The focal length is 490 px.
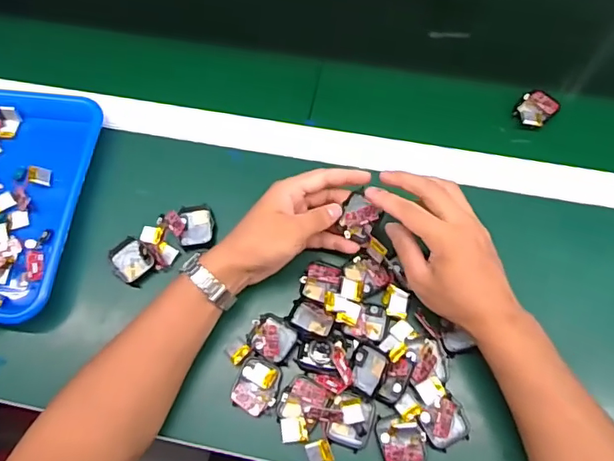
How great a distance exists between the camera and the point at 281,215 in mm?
427

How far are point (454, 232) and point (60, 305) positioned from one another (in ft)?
1.252

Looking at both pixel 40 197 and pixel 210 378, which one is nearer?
pixel 210 378

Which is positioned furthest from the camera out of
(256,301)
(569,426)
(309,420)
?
(256,301)

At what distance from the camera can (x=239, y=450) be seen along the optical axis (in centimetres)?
42.4

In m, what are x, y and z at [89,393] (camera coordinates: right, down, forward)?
(-0.167, 0.125, 0.375)

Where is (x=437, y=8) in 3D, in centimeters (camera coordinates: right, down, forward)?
(27.5, -46.8, 103.2)

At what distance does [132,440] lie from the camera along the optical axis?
39.0 cm

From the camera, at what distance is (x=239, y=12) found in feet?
2.611

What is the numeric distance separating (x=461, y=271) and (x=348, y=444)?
0.177m

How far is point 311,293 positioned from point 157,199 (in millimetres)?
205

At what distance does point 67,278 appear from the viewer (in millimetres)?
494

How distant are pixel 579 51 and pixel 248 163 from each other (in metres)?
0.917

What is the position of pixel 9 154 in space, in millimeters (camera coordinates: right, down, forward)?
(-324, -83, 534)

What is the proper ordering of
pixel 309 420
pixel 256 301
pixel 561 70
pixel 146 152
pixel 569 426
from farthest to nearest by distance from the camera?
pixel 561 70, pixel 146 152, pixel 256 301, pixel 309 420, pixel 569 426

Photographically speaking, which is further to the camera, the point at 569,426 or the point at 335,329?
the point at 335,329

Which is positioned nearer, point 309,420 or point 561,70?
point 309,420

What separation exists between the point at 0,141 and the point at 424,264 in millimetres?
470

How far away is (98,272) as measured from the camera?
19.15 inches

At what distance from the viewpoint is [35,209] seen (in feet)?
1.667

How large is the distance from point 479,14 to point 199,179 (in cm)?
96.9

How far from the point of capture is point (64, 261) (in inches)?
19.46

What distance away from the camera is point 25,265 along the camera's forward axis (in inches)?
18.98
